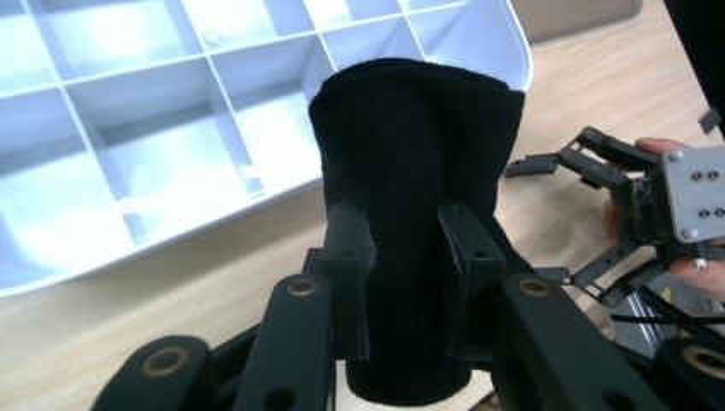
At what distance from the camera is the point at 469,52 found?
0.277 meters

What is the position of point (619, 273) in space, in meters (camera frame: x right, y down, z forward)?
(0.247, 0.065, 0.354)

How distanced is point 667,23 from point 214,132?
54.6cm

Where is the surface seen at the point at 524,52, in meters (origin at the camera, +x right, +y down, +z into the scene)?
(0.105, -0.100, 0.241)

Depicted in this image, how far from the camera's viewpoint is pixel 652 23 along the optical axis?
17.29 inches

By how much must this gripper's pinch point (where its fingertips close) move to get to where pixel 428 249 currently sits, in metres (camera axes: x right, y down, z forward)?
(0.007, 0.003, -0.020)

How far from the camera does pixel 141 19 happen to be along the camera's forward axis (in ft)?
0.729

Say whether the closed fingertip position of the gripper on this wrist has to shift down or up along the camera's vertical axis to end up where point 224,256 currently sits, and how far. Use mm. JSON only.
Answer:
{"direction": "down", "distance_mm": 23}

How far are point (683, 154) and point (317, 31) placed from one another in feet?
0.725

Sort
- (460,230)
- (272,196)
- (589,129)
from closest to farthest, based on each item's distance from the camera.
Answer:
(460,230), (272,196), (589,129)

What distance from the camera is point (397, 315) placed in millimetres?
93

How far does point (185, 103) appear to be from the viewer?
21.9 cm

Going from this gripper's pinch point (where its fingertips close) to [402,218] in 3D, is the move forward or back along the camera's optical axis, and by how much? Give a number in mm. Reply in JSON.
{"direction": "back", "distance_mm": 22}

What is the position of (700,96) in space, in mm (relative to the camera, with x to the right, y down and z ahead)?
(420, -136, 459)

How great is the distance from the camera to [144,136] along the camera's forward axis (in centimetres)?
21.3

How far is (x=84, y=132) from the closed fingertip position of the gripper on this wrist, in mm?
142

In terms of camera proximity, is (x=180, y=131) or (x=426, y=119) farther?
(x=180, y=131)

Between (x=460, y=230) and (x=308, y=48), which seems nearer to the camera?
(x=460, y=230)

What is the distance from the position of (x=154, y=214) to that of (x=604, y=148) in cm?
30.7

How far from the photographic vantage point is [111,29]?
215mm

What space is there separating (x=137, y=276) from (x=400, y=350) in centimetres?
17.4

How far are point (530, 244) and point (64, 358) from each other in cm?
32.5

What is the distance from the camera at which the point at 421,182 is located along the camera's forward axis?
0.089 m

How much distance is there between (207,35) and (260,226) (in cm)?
12.8

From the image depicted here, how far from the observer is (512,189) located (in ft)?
1.037

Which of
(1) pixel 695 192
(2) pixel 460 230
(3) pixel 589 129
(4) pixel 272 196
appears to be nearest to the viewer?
(2) pixel 460 230
